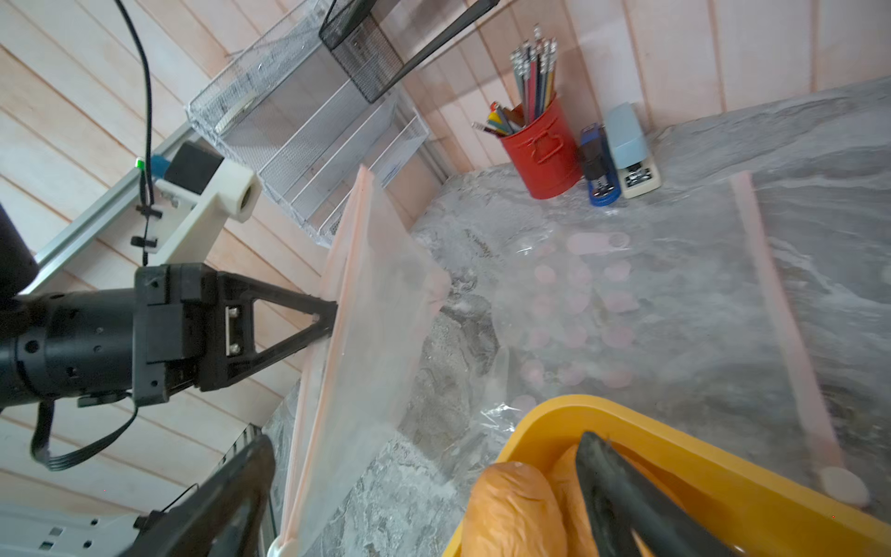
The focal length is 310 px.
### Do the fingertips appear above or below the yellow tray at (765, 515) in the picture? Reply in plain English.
In the picture, the fingertips are above the yellow tray at (765, 515).

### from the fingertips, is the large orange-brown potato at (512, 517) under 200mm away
Yes.

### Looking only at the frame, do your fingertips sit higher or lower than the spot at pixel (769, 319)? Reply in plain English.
In the frame, the fingertips appear lower than the spot at pixel (769, 319).

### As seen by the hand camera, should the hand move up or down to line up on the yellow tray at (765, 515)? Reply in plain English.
In the wrist camera frame, the gripper points at the yellow tray by going down.

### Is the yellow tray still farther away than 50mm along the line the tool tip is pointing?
No.

